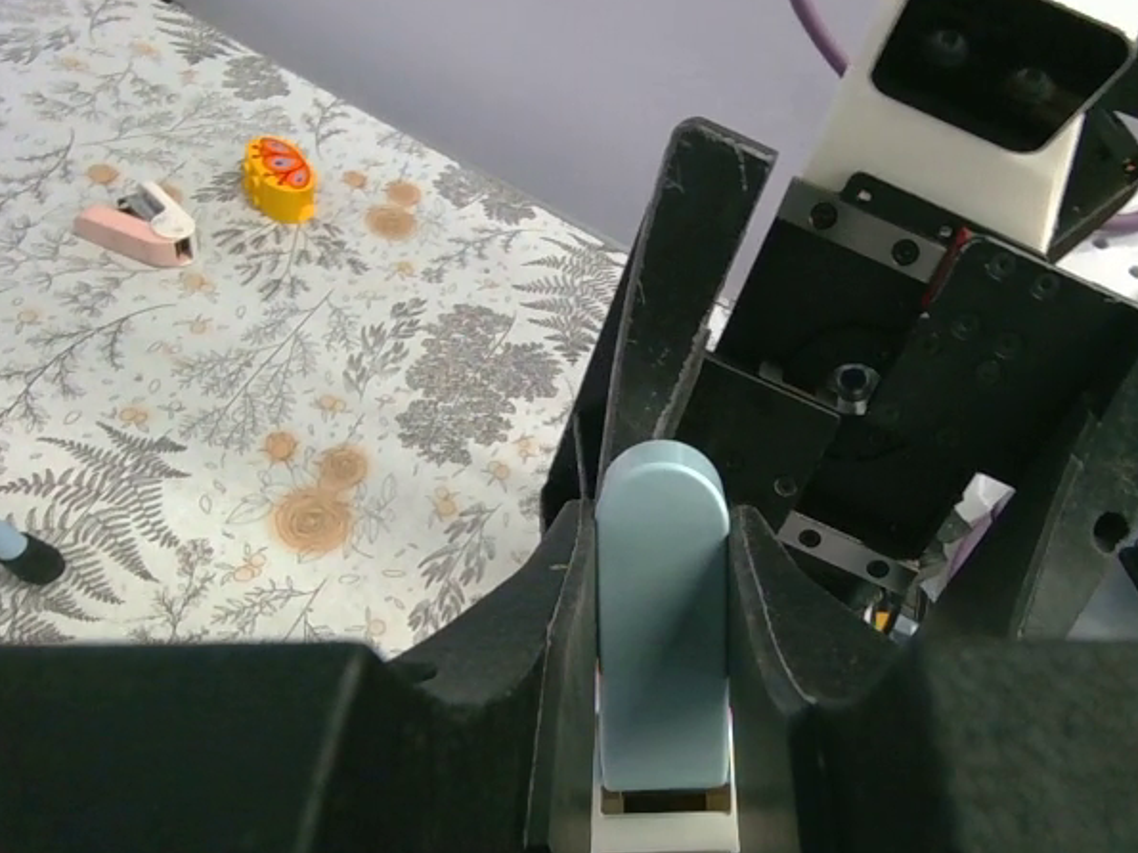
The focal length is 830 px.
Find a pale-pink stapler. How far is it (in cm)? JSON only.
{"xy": [142, 228], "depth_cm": 53.6}
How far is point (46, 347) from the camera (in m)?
0.486
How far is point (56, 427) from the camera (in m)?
0.458
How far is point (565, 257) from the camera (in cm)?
71.4
